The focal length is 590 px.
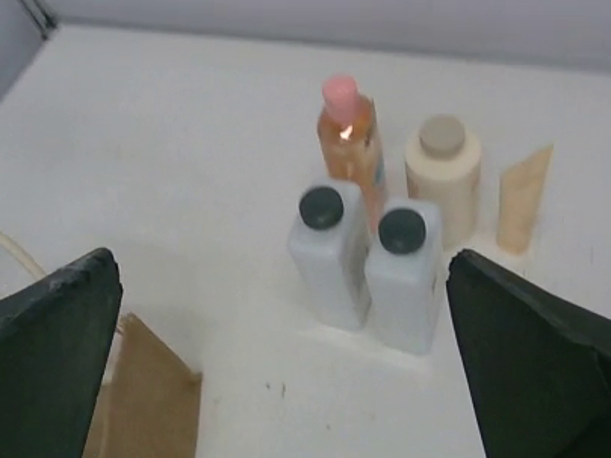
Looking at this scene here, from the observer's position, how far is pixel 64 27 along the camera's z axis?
0.982 metres

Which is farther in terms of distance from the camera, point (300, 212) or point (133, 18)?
point (133, 18)

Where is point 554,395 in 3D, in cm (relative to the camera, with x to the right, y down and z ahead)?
(3.8, 2.6, 9.3)

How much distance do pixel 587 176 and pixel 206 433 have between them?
1.554 ft

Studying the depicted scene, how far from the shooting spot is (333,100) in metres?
0.498

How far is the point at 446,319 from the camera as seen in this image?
57.8 centimetres

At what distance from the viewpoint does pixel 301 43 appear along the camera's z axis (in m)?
0.833

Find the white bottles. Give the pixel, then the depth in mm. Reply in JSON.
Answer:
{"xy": [325, 245], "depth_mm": 464}

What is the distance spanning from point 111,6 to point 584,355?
1.006 meters

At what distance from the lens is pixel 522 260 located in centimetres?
59.8

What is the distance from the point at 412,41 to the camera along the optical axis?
30.96 inches

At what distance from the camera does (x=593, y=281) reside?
1.878 ft

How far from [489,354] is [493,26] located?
2.258 feet

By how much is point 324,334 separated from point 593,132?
1.234ft

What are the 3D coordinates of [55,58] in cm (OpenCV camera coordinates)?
(-41.4, -28.2, 94.2)

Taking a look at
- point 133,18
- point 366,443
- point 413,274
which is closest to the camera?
point 413,274

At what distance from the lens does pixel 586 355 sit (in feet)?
0.277

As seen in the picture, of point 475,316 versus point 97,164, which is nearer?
point 475,316
